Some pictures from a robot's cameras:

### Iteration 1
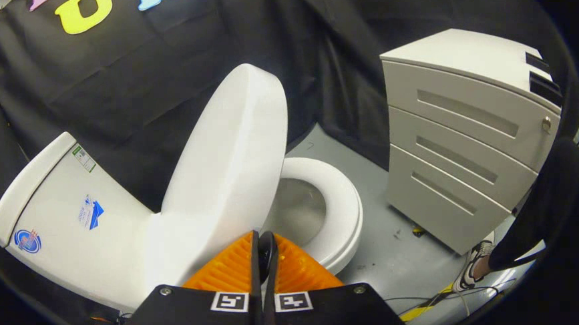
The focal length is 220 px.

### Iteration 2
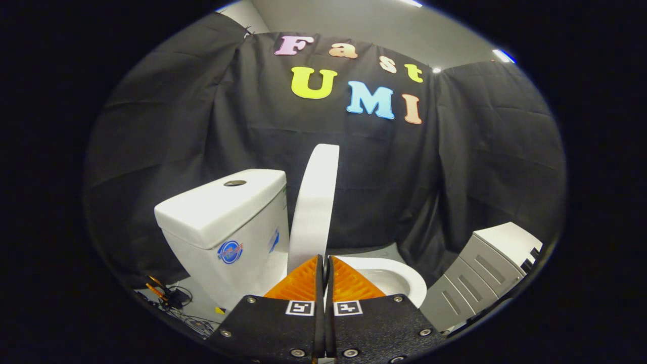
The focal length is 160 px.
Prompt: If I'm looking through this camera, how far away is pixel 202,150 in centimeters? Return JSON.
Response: {"estimate_cm": 78.2}

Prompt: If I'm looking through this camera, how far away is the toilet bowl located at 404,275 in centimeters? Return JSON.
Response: {"estimate_cm": 42.0}

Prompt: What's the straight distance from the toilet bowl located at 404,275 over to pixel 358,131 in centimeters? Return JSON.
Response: {"estimate_cm": 98.8}

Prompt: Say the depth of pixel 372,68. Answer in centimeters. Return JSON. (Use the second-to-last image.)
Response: {"estimate_cm": 86.1}

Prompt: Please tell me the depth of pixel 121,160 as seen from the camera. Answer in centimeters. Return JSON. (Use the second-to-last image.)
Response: {"estimate_cm": 86.4}

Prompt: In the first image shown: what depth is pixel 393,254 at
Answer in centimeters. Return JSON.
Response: {"estimate_cm": 61.3}

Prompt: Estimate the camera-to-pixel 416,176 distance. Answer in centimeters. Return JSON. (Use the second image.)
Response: {"estimate_cm": 119.5}

